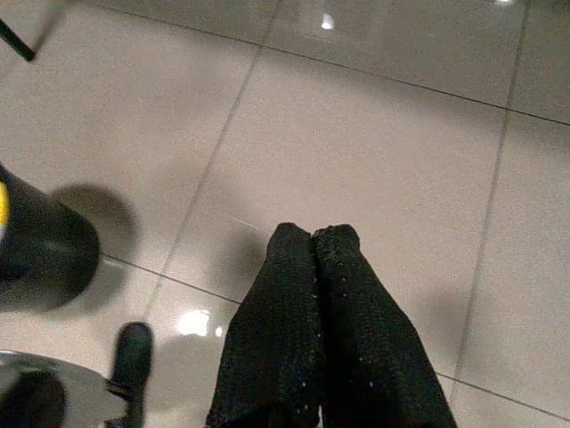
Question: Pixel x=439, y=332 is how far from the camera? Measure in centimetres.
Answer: 61.0 centimetres

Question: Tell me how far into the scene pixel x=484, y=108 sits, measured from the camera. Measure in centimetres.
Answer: 71.3 centimetres

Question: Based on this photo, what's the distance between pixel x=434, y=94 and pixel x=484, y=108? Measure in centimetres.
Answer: 10.2 centimetres

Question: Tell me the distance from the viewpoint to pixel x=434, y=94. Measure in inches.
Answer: 28.6 inches

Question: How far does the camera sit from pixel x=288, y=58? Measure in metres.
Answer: 0.775 metres

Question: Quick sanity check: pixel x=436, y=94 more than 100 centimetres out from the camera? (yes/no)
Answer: no

